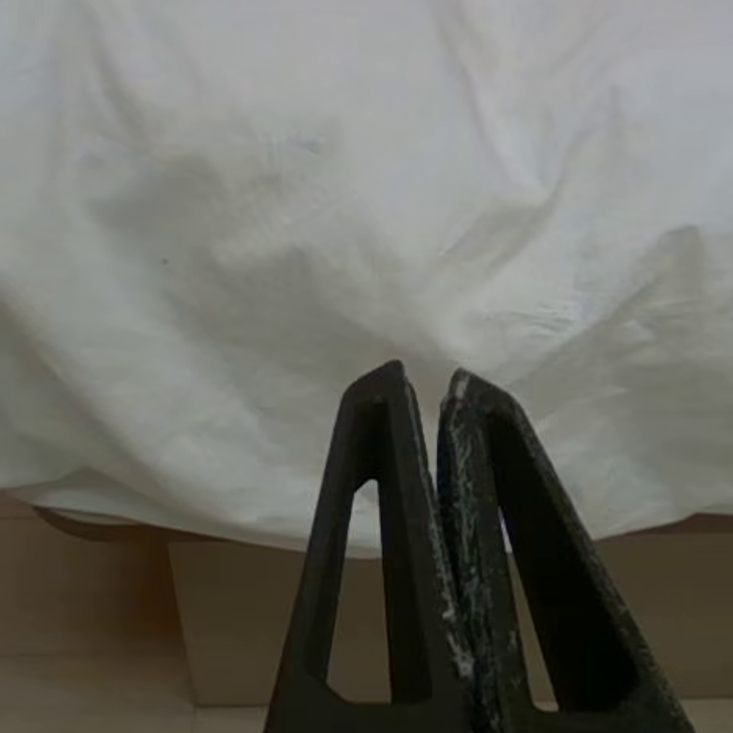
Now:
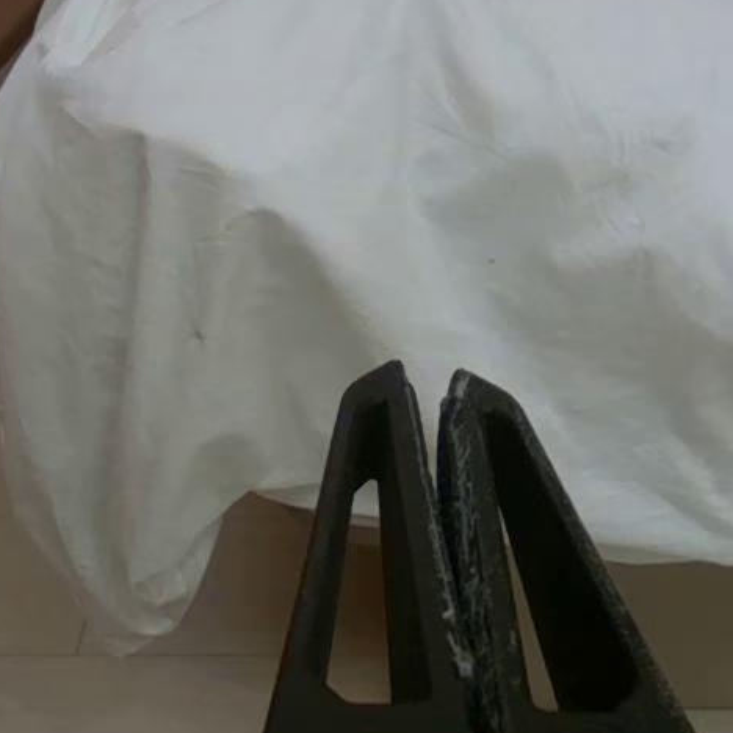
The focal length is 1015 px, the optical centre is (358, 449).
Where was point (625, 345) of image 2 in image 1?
[295, 343]
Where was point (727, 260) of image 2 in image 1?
[373, 259]
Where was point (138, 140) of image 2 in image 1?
out of view
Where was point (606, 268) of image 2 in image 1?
[264, 268]
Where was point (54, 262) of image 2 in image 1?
out of view
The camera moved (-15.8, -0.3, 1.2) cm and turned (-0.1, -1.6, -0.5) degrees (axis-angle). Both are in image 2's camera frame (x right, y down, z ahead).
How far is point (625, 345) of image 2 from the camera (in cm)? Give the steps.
Match in image 1: (295, 343)
Lens distortion: small
With the camera's turn undone = (295, 343) rotated by (0.1, 1.6, 0.5) degrees = (324, 341)
Parallax in x = 324 - 625 = -301 px
Pixels from centre = 324 - 358 = -34 px
Depth = (focal length * move right - pixels from centre * move ahead) / parallax = (1015 * (-15.8) - (-34) * 1.2) / (-301) = (-16037 - (-40.8)) / (-301) = -15996.2 / (-301) = 53.1 cm
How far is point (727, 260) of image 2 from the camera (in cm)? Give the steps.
Match in image 1: (373, 259)
Lens distortion: small
With the camera's turn undone = (373, 259) rotated by (0.1, 1.6, 0.5) degrees = (403, 257)
Parallax in x = 403 - 727 = -324 px
Pixels from centre = 403 - 358 = 45 px
Depth = (focal length * move right - pixels from centre * move ahead) / parallax = (1015 * (-15.8) - 45 * 1.2) / (-324) = (-16037 - 54) / (-324) = -16091 / (-324) = 49.7 cm
